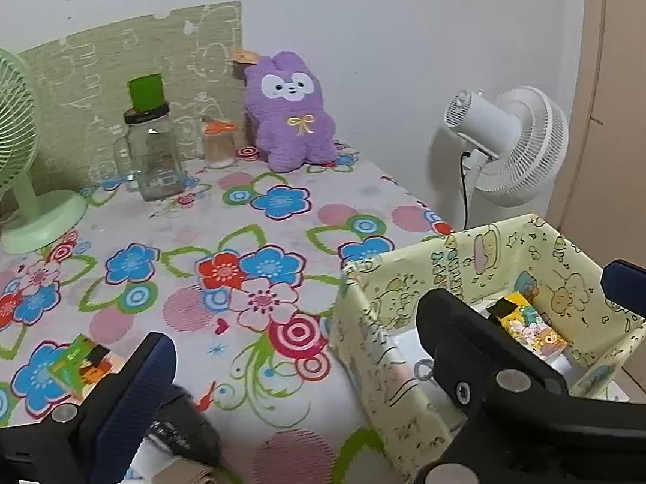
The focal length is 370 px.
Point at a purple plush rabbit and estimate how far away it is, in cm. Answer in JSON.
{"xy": [291, 109], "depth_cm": 57.6}
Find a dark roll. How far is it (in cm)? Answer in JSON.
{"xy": [182, 421], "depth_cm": 21.9}
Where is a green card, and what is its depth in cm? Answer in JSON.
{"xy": [78, 360], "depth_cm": 26.5}
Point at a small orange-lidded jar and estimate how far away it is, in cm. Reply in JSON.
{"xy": [216, 142], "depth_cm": 59.6}
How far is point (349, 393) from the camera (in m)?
0.274
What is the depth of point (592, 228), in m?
1.004
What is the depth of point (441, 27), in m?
0.712
